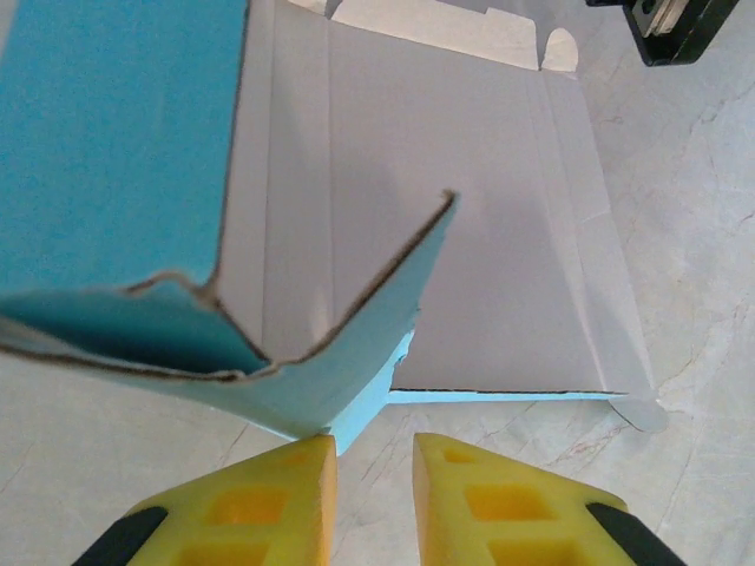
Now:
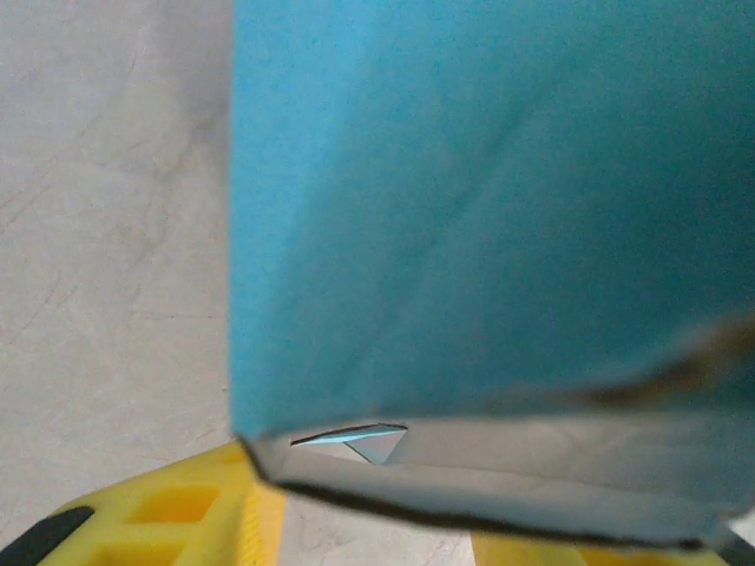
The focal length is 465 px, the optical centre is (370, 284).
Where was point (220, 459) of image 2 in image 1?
on the gripper
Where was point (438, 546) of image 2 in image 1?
hidden
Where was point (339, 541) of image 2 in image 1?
[360, 521]
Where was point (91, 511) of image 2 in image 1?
on the gripper
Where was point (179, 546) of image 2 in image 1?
on the gripper
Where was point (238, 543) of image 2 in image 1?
on the gripper
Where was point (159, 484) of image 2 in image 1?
on the gripper
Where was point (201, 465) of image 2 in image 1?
on the gripper
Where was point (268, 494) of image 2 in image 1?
on the gripper
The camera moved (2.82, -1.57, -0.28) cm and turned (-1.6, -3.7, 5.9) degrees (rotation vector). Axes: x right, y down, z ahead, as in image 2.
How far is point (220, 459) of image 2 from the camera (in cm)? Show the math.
Match in image 1: it moves with the camera, so can't triangulate
Depth by eye ~ 7.8 cm
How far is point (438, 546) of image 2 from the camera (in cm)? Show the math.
Match in image 1: hidden, so can't triangulate
Depth by eye ~ 18.2 cm
